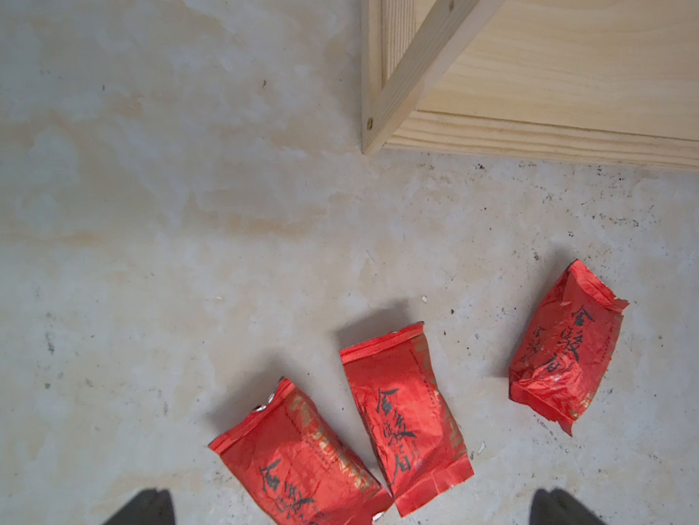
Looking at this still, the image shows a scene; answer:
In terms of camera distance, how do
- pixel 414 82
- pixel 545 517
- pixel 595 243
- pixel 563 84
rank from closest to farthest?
pixel 545 517
pixel 414 82
pixel 563 84
pixel 595 243

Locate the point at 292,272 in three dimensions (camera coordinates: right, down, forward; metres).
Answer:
(-0.034, 0.007, 0.233)

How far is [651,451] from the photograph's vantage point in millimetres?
293

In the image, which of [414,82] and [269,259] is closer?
[414,82]

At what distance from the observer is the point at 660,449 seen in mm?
295

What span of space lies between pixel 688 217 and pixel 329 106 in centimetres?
29.5

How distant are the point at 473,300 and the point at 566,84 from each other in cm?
14.7

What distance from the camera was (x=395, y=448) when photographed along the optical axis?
0.731ft

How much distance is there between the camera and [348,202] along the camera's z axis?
24.4cm

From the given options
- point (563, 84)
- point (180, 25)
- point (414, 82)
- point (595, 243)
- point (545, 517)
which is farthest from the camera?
point (595, 243)

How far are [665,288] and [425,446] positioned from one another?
9.06 inches

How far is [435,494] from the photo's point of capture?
9.22 inches

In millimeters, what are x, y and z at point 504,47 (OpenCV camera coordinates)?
(99, -127, 255)

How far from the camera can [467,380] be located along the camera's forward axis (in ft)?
0.847

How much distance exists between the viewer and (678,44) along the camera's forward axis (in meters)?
0.292

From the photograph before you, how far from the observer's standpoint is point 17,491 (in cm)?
18.9

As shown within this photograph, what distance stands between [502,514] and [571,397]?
0.090 m

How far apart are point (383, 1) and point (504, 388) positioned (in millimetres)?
242

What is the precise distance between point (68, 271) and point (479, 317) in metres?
0.248

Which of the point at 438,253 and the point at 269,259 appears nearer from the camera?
the point at 269,259

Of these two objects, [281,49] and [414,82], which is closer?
[414,82]

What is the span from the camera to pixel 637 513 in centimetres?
28.6

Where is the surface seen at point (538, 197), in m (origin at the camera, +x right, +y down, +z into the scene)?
(0.135, -0.043, 0.280)
